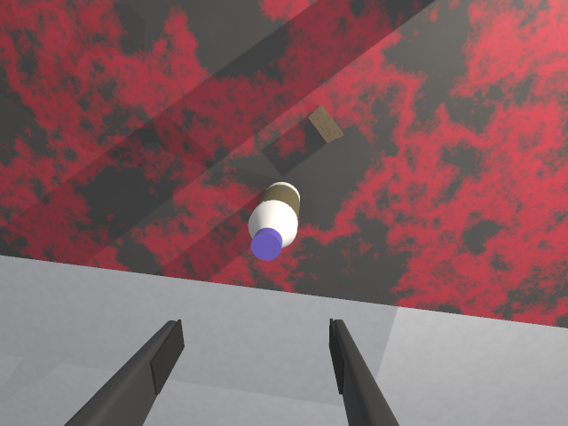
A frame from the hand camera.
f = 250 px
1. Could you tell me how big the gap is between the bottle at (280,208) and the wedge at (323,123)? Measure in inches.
3
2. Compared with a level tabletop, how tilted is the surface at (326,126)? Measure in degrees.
66
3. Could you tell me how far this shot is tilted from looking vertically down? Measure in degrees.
21
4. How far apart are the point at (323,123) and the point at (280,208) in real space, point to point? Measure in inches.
5
